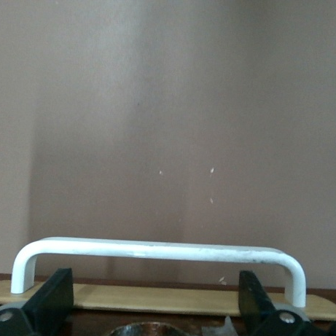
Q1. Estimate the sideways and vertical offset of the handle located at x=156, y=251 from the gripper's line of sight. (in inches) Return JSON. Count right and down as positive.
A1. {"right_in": 0.0, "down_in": -0.8}

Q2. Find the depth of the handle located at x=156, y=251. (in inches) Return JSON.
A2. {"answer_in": 6.3}

